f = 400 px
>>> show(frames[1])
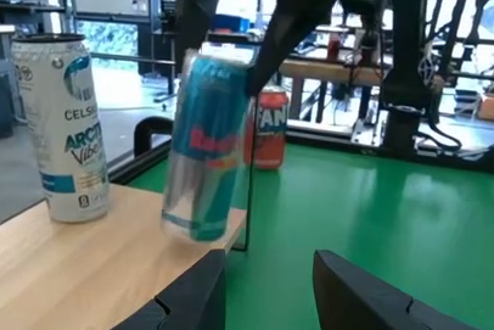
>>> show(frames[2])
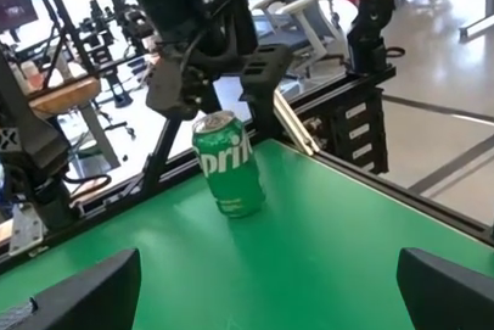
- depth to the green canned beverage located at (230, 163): 481 millimetres
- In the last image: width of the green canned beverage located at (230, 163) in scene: 62 millimetres
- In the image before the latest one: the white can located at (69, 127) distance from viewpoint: 324 millimetres
